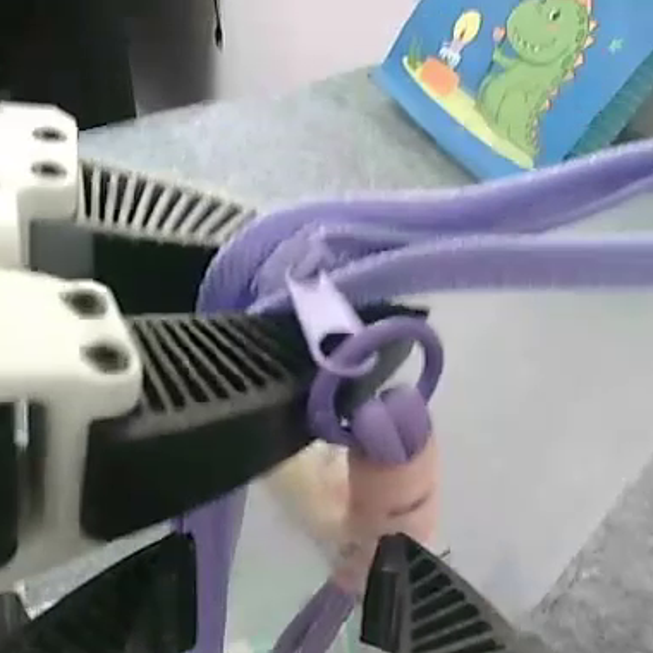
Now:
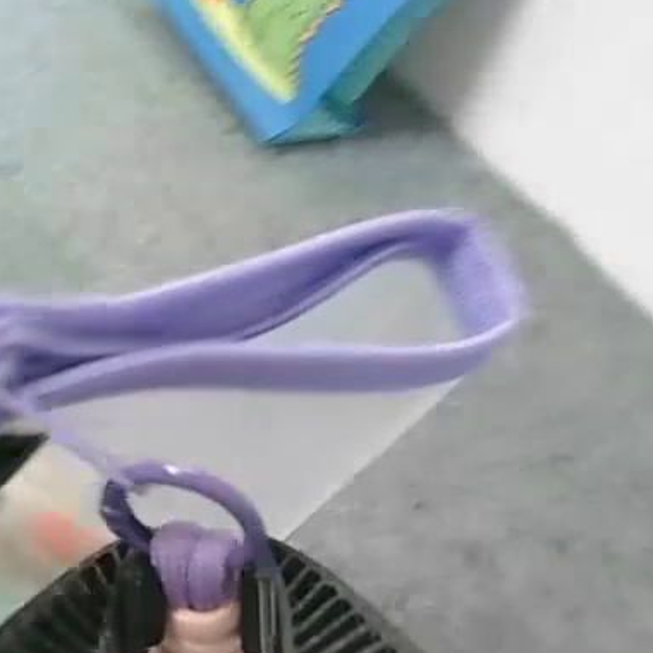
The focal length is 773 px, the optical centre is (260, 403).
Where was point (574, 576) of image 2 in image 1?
out of view
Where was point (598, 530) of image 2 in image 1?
out of view
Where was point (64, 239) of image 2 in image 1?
hidden
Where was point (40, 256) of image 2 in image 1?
hidden
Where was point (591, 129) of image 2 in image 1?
out of view
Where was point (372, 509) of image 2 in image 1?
out of view
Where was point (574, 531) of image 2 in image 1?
out of view
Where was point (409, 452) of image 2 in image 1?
out of view
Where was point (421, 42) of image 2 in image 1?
out of view
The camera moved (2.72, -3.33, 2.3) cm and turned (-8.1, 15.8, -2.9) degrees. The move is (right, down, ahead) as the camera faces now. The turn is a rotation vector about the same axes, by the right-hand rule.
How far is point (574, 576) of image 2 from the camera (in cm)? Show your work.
Same point in image 1: out of view, so can't triangulate
Depth by eye: about 36.0 cm
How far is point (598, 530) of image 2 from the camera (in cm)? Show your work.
Same point in image 1: out of view, so can't triangulate
Depth by eye: about 37.9 cm
